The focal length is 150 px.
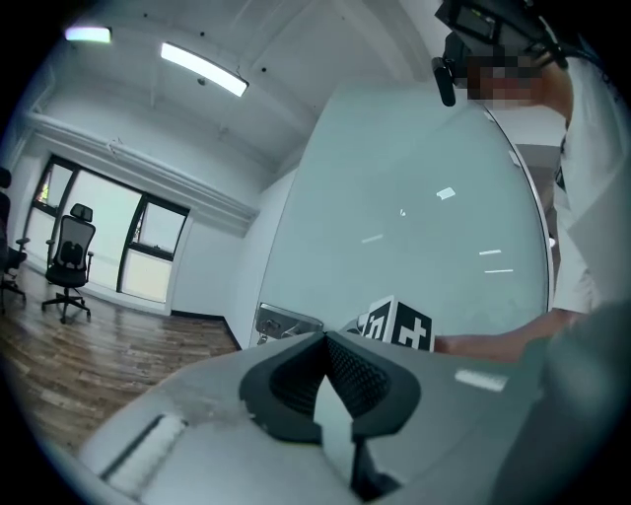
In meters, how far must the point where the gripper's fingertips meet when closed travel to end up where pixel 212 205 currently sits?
2.639

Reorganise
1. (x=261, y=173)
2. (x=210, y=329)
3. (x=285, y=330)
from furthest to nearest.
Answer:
(x=261, y=173) → (x=210, y=329) → (x=285, y=330)

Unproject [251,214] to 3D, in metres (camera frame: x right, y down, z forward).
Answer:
(-1.110, -0.666, 2.329)

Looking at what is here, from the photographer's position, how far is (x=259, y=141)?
6.889 feet

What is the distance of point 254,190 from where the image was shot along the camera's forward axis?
95.46 inches

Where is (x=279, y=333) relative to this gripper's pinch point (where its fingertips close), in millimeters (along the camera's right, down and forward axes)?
(-96, 128, 200)

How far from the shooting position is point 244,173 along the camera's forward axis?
2260 millimetres

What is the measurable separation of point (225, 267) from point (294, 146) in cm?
232.7

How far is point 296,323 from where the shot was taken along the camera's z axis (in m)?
0.314

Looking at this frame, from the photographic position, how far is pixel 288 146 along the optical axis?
2166mm

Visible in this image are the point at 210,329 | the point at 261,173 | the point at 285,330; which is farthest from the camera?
the point at 261,173

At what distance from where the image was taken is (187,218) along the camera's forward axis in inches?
70.43

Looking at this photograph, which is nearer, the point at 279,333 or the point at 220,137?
the point at 279,333

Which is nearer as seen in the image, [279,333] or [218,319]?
[279,333]

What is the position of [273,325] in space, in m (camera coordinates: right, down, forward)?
(-0.101, 0.163, 0.312)

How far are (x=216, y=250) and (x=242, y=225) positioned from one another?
23.88 inches

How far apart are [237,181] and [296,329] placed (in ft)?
8.796

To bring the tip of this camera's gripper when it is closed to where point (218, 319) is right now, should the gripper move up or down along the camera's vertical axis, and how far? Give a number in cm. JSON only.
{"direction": "down", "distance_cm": 103.1}

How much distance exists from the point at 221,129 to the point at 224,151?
0.372 m

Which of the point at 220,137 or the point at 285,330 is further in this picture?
the point at 220,137

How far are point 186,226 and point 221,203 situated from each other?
2.095 ft

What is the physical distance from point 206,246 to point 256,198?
117.1 cm

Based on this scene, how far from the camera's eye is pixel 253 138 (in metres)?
2.038

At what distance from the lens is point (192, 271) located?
1.865 m

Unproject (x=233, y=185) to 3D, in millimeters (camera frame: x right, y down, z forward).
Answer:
(-1404, -1130, 2139)

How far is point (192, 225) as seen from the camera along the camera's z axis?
185.1 cm
